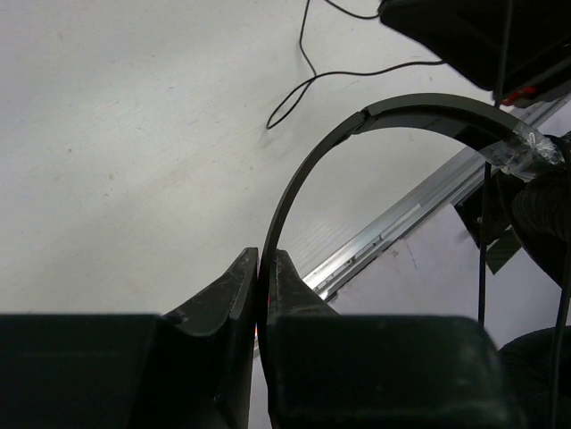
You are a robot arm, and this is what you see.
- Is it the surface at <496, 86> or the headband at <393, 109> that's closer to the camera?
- the headband at <393, 109>
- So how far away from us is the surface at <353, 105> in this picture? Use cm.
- 44.1 centimeters
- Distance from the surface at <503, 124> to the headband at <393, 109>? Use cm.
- 4.3 centimeters
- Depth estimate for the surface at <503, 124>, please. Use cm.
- 13.1 centimeters
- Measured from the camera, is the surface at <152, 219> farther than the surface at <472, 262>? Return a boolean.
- false
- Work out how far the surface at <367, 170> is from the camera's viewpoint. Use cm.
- 43.6 centimeters
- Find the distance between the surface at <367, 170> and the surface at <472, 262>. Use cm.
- 19.3 centimeters
